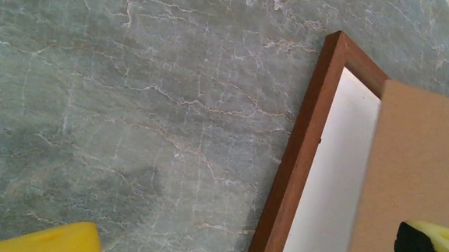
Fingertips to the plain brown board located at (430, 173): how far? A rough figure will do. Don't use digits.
six inches
